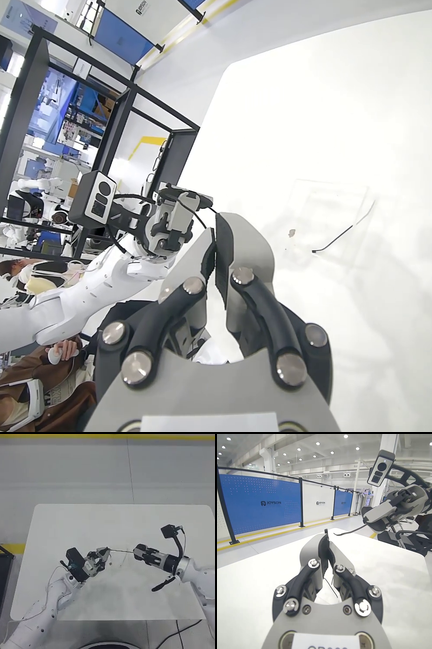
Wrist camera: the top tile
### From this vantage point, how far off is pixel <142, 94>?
89.4 centimeters

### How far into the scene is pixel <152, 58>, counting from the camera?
465.7 centimeters

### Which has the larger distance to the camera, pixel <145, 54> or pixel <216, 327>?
pixel <145, 54>

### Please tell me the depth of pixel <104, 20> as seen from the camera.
395.7 centimeters

